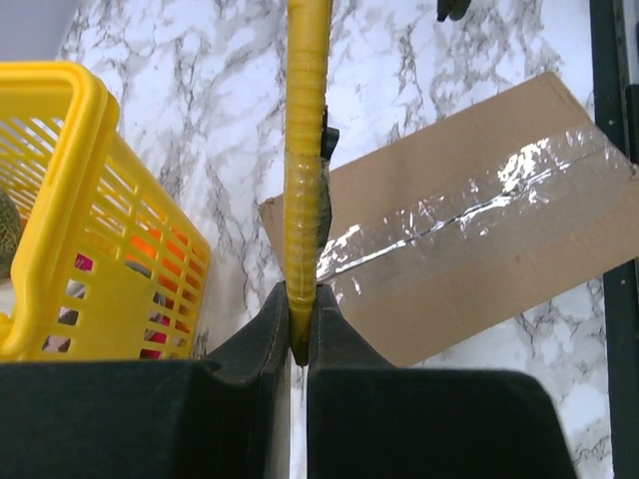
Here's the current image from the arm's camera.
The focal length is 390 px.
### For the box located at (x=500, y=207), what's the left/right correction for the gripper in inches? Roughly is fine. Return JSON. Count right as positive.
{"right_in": 6}

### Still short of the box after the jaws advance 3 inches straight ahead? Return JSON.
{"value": true}

